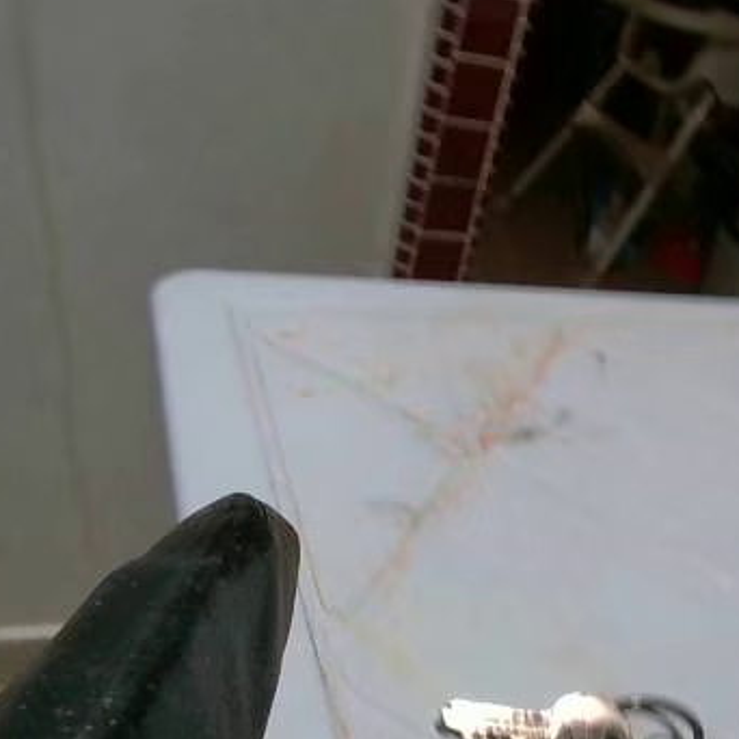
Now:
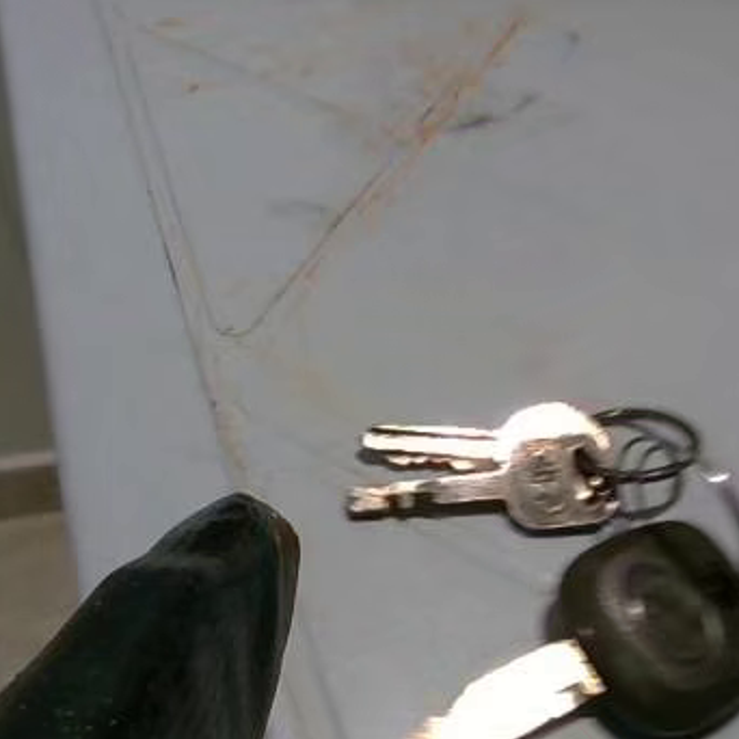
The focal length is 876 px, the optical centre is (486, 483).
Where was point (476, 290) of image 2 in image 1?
[526, 585]
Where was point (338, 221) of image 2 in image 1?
[418, 518]
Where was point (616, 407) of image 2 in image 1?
[635, 696]
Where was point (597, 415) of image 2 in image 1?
[620, 703]
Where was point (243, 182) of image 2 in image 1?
[344, 480]
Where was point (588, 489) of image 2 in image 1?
out of view
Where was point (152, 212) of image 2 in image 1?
[275, 503]
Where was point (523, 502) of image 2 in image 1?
out of view
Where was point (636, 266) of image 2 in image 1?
[651, 569]
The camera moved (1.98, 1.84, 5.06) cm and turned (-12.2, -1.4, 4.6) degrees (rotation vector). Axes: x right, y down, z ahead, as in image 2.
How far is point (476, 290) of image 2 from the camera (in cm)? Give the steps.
Same point in image 1: (526, 585)
Lens distortion: small
With the camera's turn undone = (526, 585) rotated by (12.2, 1.4, -4.6) degrees = (548, 394)
Disparity in y = 394 − 290 = 104 px
Pixels from centre = 394 − 483 = -89 px
Depth = (focal length × move down − pixels from centre × move ahead) / disparity = (876 × 1.84 − (-89) × 5.06) / 104 = (1611.84 − (-450.34)) / 104 = 2062.18 / 104 = 19.8 cm
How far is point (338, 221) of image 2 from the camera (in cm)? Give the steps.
Same point in image 1: (418, 518)
Lens distortion: small
With the camera's turn undone = (418, 518) rotated by (12.2, 1.4, -4.6) degrees = (434, 335)
Disparity in y = 335 − 221 = 114 px
Pixels from centre = 335 − 483 = -148 px
Depth = (focal length × move down − pixels from centre × move ahead) / disparity = (876 × 1.84 − (-148) × 5.06) / 114 = (1611.84 − (-748.88)) / 114 = 2360.72 / 114 = 20.7 cm
